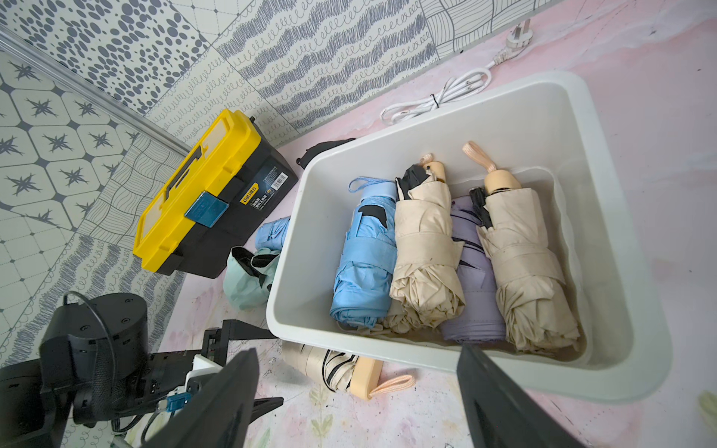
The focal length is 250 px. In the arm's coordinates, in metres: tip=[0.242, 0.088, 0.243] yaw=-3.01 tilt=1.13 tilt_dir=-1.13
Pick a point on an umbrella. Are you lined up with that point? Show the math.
Umbrella: at (541, 325)
Where the gripper would land if lowered straight down: (432, 376)
Offset right in the image ≈ 0.068 m
Offset up in the image ≈ 0.034 m
Image right, in the arm's axes = (cos(yaw), sin(yaw)) = (cos(-3.01), sin(-3.01)) = (-0.991, -0.131)
Image up, in the arm's axes = (-sin(yaw), cos(yaw)) = (0.131, -0.991)
Move = offset right × image right + offset up × image up = 0.068 × (-0.991, -0.131) + 0.034 × (0.131, -0.991) = (-0.063, -0.043) m
New position = tip + move = (0.242, 0.088) + (-0.063, -0.043) = (0.179, 0.045) m
Length of the move = √((-0.063)² + (-0.043)²) = 0.076 m
Lined up (within 0.02 m)? 0.076 ≥ 0.02, so no
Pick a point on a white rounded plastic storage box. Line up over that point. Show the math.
White rounded plastic storage box: at (531, 122)
Where the gripper would land if lowered straight down: (432, 376)
Offset right in the image ≈ 0.113 m
Offset up in the image ≈ 0.188 m
Image right, in the arm's axes = (cos(yaw), sin(yaw)) = (cos(-3.01), sin(-3.01)) = (-0.991, -0.131)
Image up, in the arm's axes = (-sin(yaw), cos(yaw)) = (0.131, -0.991)
Move = offset right × image right + offset up × image up = 0.113 × (-0.991, -0.131) + 0.188 × (0.131, -0.991) = (-0.087, -0.201) m
New position = tip + move = (0.242, 0.088) + (-0.087, -0.201) = (0.155, -0.113) m
Length of the move = √((-0.087)² + (-0.201)²) = 0.219 m
Lined up to begin with (within 0.02 m)? 0.219 ≥ 0.02, so no
